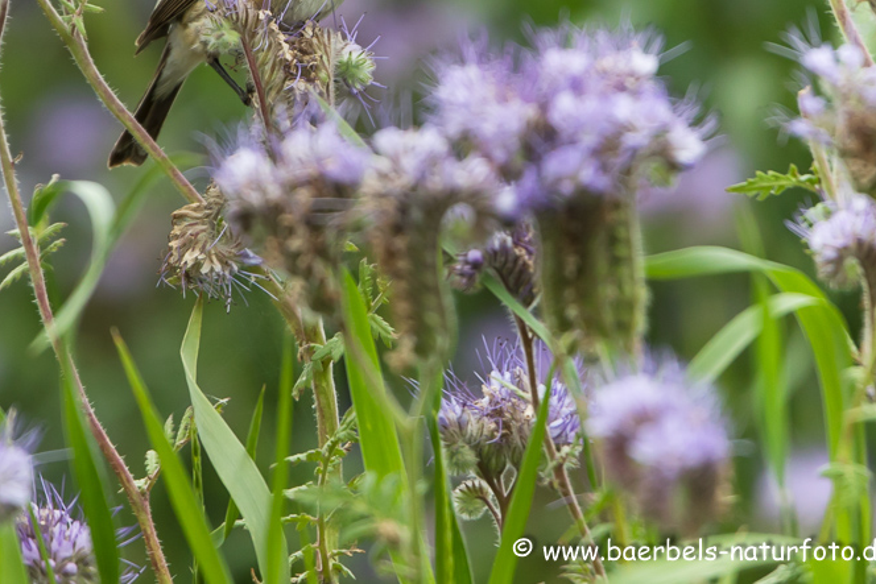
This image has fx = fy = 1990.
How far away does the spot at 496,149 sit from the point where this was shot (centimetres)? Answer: 45.7 cm.
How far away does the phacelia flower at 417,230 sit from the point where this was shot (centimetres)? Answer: 46.2 cm.
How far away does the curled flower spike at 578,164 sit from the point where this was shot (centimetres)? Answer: 44.8 cm.
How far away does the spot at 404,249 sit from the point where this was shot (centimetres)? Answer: 46.3 cm.
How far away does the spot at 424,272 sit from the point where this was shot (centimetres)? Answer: 46.4 cm.
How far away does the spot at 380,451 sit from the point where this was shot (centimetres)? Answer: 52.9 cm.
